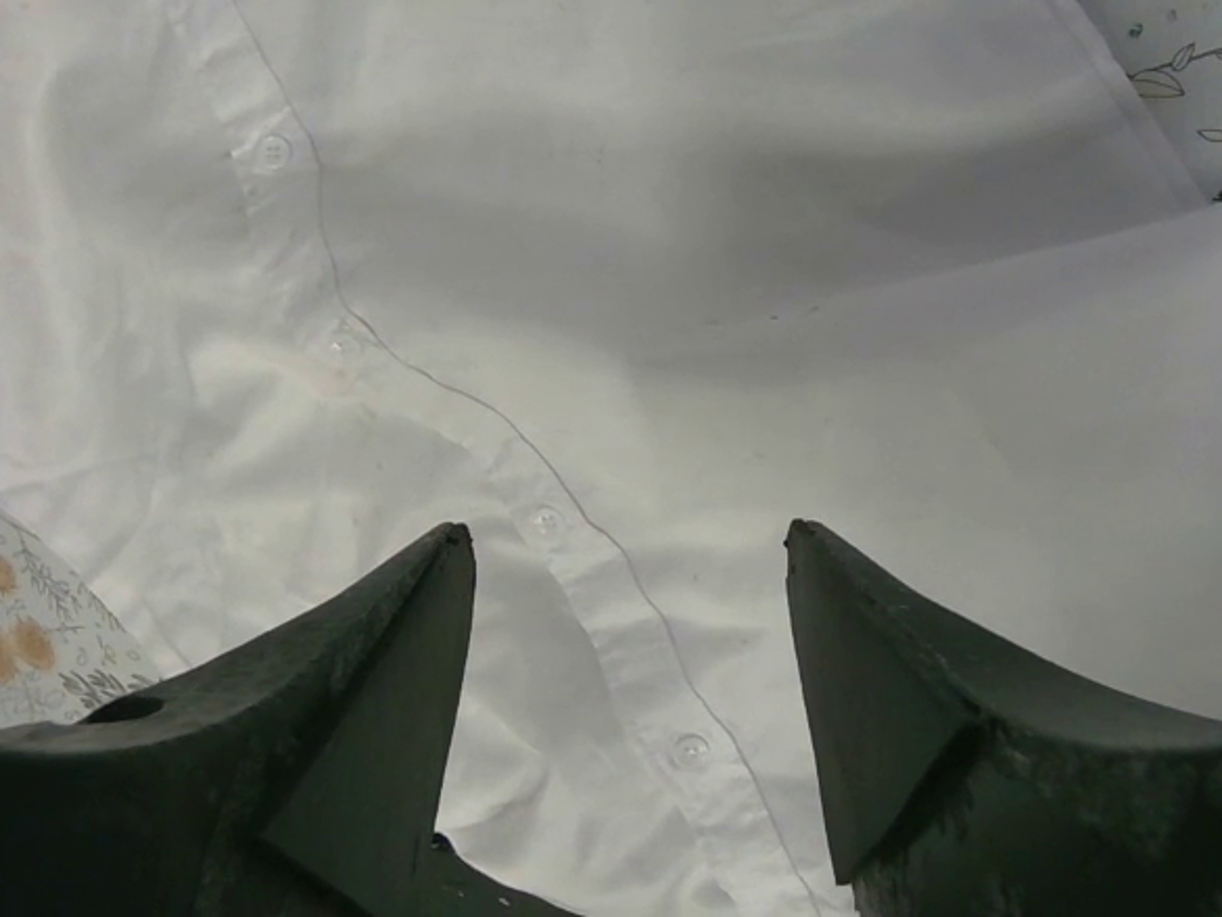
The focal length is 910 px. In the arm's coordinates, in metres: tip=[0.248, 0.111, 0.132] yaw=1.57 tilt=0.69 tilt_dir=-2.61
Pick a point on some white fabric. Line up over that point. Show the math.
White fabric: at (504, 222)
Going straight down, the gripper lands at: (799, 375)
Gap right in the picture ≈ -0.089 m
Gap up in the picture ≈ 0.041 m
Picture right, in the arm's axes = (cos(yaw), sin(yaw)) = (cos(1.57), sin(1.57)) = (0.001, 1.000)
Picture up, in the arm's axes = (-sin(yaw), cos(yaw)) = (-1.000, 0.001)
Move = gap right * picture right + gap up * picture up = -0.089 * (0.001, 1.000) + 0.041 * (-1.000, 0.001) = (-0.041, -0.089) m
New position = tip + move = (0.248, 0.111) + (-0.041, -0.089) = (0.207, 0.022) m
Distance to move = sqrt((-0.041)^2 + (-0.089)^2) = 0.098 m
Lined up before moving (within 0.02 m)? 0.098 >= 0.02, so no
